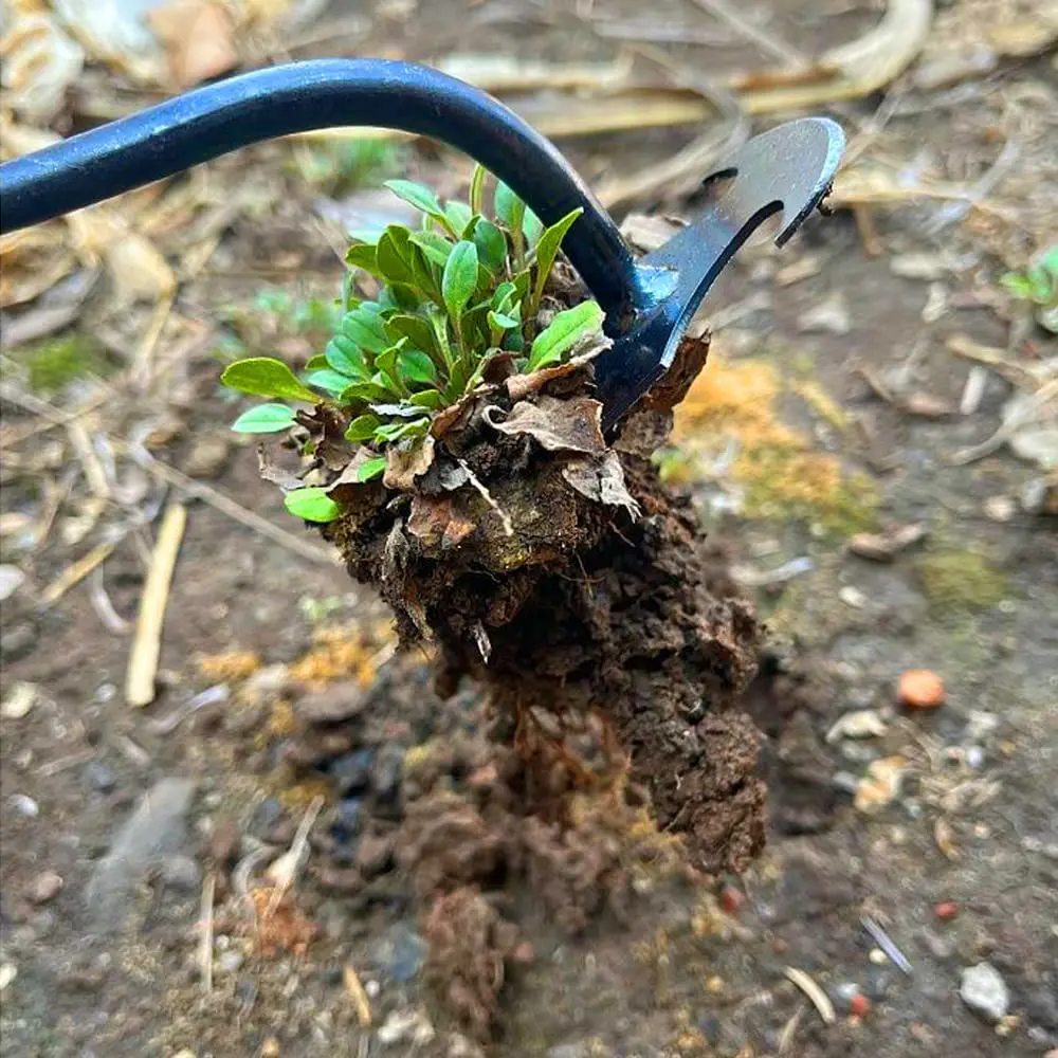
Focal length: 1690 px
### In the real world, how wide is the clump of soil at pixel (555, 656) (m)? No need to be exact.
0.07 m

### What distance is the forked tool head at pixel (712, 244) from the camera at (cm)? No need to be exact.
32 cm

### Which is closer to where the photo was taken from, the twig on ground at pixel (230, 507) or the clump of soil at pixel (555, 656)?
the clump of soil

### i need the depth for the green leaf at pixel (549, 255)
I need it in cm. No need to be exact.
30 cm

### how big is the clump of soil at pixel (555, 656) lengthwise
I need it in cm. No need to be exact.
11 cm

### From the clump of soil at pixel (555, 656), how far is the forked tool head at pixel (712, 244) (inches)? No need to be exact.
3 in

